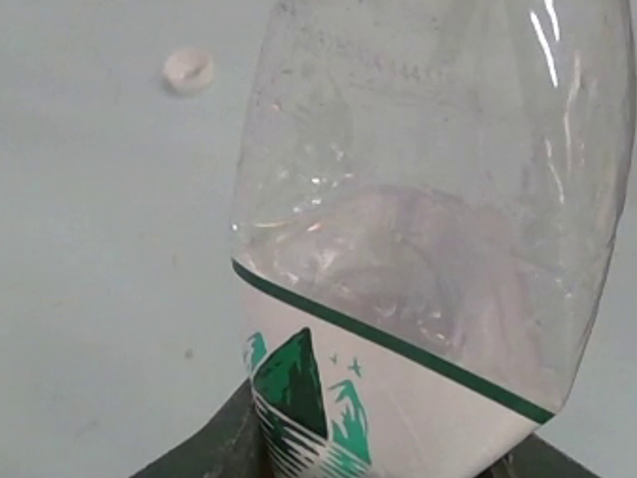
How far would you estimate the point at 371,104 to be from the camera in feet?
0.343

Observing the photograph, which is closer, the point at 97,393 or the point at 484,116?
the point at 484,116

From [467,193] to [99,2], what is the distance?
20.54 inches

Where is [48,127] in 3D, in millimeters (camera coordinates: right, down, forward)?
(-170, -70, 488)

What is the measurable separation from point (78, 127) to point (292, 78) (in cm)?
40.2

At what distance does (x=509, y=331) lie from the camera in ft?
0.310

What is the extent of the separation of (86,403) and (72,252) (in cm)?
9.6

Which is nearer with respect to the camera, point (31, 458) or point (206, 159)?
point (31, 458)

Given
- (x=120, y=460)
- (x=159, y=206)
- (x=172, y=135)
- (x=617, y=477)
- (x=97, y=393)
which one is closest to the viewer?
(x=617, y=477)

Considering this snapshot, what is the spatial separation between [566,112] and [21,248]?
1.277 ft

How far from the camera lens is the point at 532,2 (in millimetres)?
97

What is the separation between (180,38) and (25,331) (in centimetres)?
22.6

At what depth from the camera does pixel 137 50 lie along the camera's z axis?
0.518 metres

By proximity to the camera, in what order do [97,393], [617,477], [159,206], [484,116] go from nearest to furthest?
[484,116] < [617,477] < [97,393] < [159,206]

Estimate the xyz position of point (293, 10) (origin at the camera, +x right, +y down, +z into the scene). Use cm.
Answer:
(-0.3, -3.3, 11.0)

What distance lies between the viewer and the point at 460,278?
9.7 centimetres

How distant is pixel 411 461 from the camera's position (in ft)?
0.315

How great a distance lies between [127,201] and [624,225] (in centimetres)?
27.1

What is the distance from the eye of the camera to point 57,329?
15.36 inches

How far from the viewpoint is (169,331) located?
0.374 metres

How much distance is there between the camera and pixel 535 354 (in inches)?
3.70

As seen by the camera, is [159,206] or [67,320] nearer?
[67,320]

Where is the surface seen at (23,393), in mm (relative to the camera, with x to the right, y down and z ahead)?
(-145, 77, 371)
